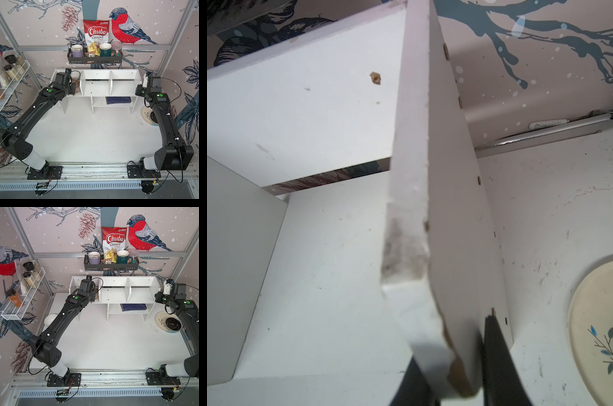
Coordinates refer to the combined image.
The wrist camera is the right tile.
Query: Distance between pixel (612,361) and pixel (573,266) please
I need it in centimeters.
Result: The distance is about 12.2cm.
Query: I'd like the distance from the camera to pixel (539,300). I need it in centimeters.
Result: It's about 32.7cm away.
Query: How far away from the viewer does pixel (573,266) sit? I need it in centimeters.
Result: Its depth is about 32.5cm.
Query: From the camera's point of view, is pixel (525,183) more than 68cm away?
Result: No
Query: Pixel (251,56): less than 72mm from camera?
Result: No
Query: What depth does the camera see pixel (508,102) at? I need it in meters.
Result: It's roughly 0.455m from the lens.
